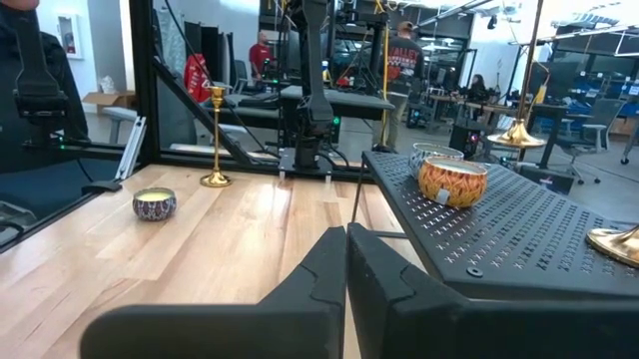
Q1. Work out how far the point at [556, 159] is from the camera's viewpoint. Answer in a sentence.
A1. The camera is separated from the point at [556, 159] by 427 cm.

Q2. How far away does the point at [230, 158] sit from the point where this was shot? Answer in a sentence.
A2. The camera sees the point at [230, 158] at a depth of 79 cm.

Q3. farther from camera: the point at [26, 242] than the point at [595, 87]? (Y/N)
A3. N

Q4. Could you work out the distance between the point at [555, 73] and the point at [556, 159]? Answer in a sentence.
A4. The straight-line distance between the point at [555, 73] and the point at [556, 159] is 113 cm.

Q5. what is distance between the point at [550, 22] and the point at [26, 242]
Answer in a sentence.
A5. As the crow flies, the point at [550, 22] to the point at [26, 242] is 513 cm.

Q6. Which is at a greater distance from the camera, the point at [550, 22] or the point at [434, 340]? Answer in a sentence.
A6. Between the point at [550, 22] and the point at [434, 340], the more distant from the lens is the point at [550, 22].

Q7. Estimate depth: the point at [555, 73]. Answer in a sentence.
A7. From the viewpoint of this photo, the point at [555, 73] is 388 cm away.

